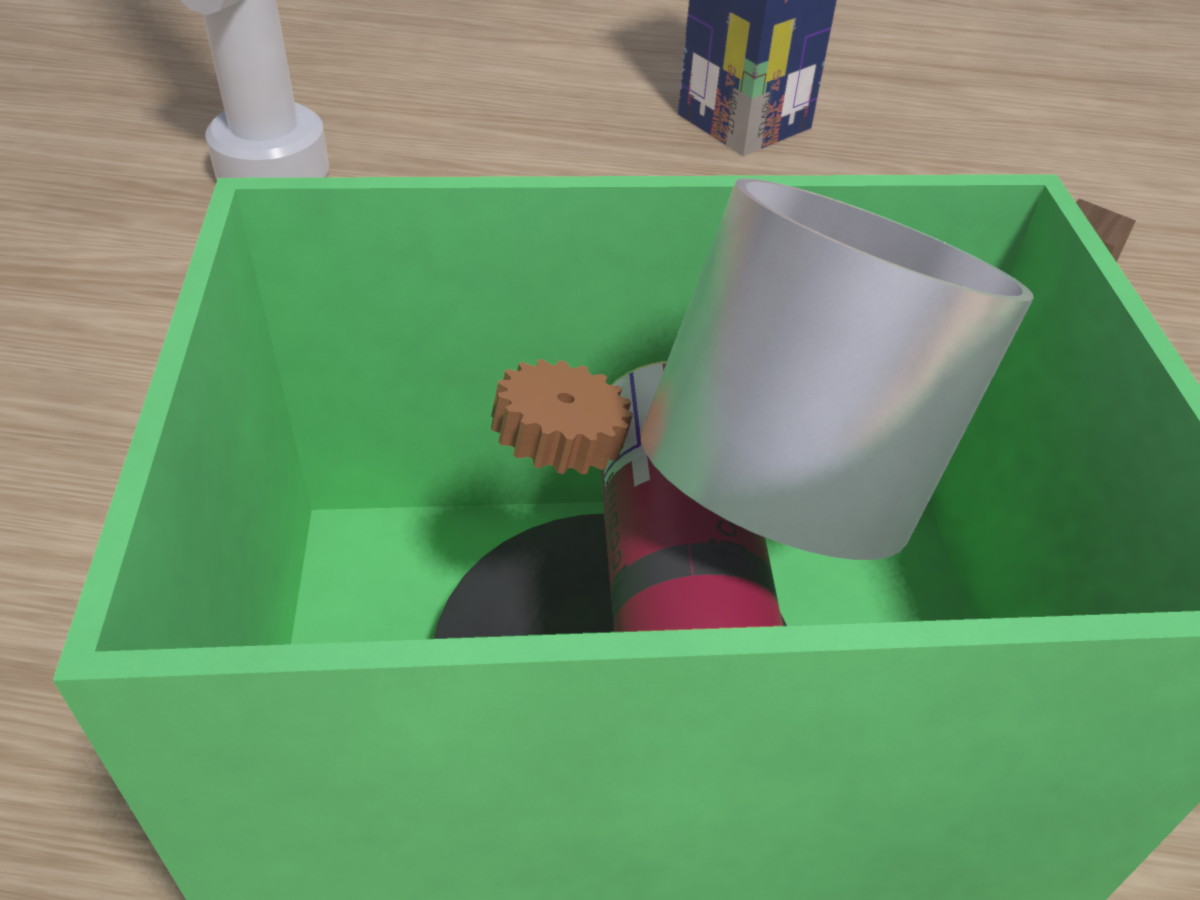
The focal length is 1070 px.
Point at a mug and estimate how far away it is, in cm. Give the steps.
Position in the image: (826, 371)
Endpoints: (683, 320), (963, 432)
Size in pixels = √((963 − 683)² + (432 − 320)²) = 302 px
Real size ≈ 8.3 cm
Depth = focal length × real size / size in pixels = 1070 × 8.3 / 302 = 29.4 cm
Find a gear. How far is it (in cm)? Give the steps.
Position in the image: (561, 416)
Endpoints: (494, 400), (627, 433)
Size in pixels = √((627 − 494)² + (433 − 400)²) = 137 px
Real size ≈ 4.4 cm
Depth = focal length × real size / size in pixels = 1070 × 4.4 / 137 = 34.4 cm
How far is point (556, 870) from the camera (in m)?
0.319
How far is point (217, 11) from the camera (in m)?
0.586
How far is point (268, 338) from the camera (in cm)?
40.7
